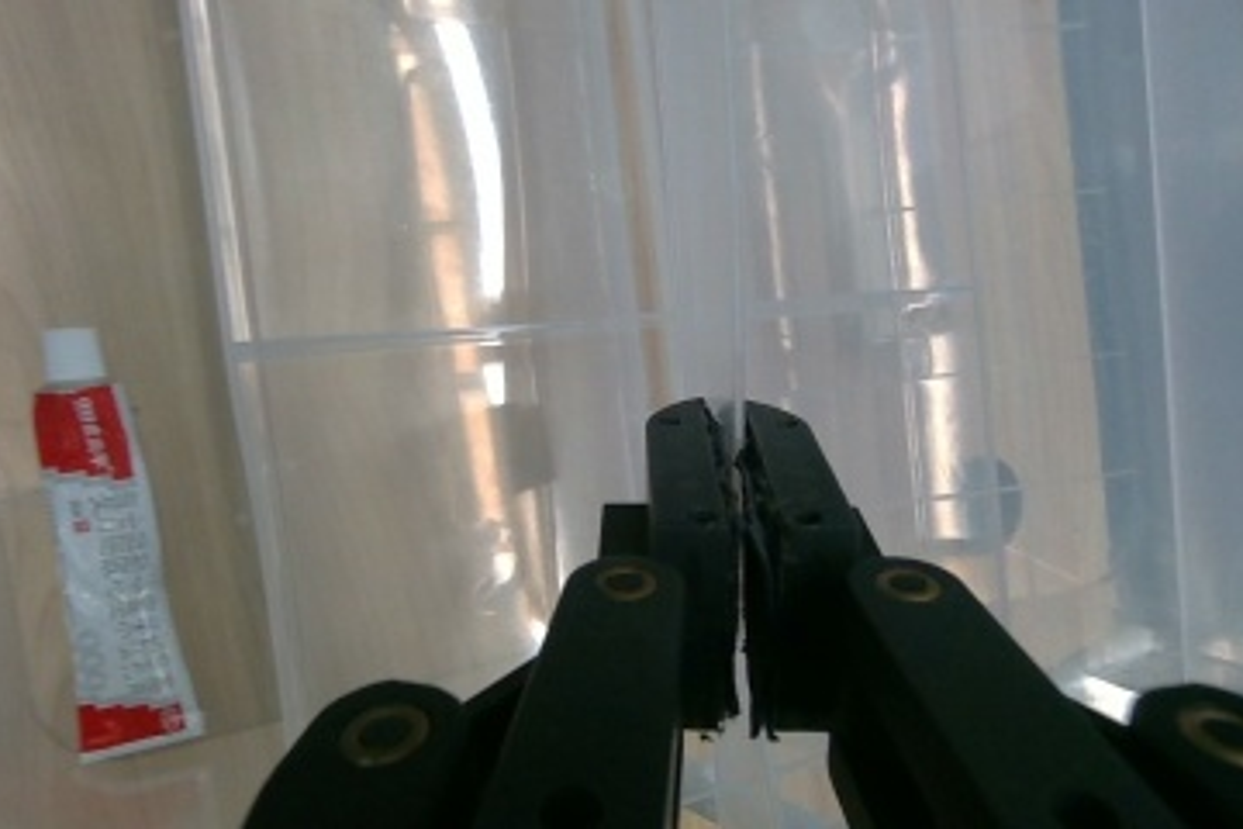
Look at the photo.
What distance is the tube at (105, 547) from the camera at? Close to 0.218 metres.
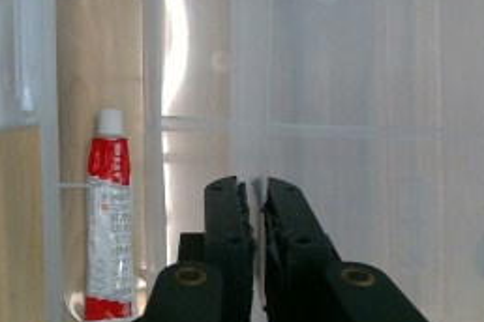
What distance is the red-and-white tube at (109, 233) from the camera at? Close to 0.232 metres.
